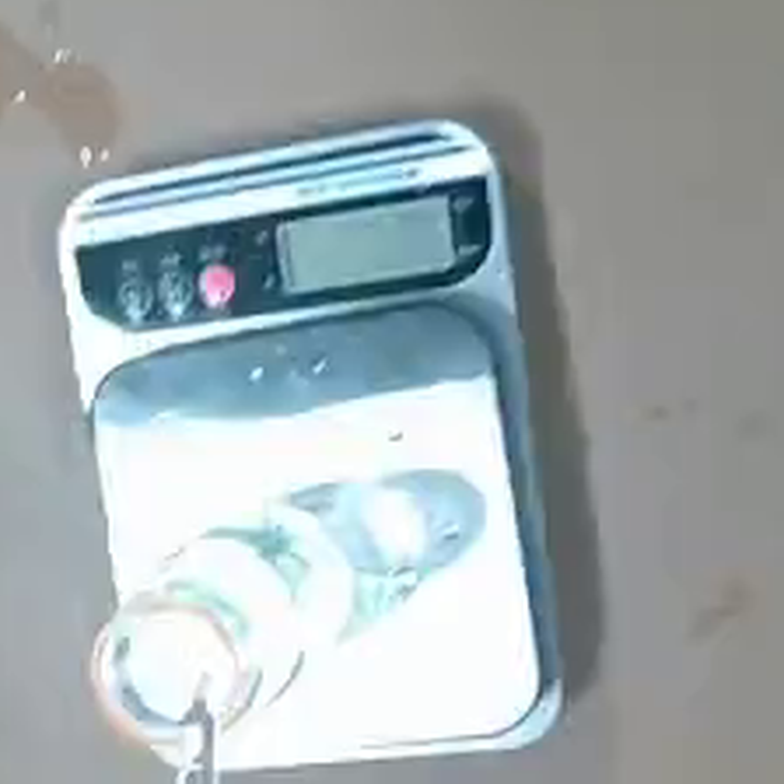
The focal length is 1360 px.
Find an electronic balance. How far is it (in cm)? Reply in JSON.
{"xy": [288, 313], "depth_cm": 44.1}
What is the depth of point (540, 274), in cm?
43.9
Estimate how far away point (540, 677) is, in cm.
43.7
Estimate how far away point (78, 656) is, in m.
0.51
